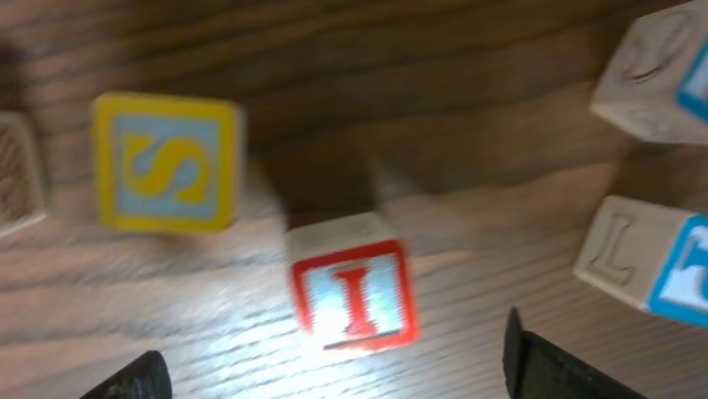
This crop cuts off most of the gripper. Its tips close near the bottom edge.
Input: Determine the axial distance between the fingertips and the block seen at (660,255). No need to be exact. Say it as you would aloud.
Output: three centimetres
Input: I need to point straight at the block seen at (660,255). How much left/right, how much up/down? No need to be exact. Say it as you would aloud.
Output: nine centimetres to the right, two centimetres up
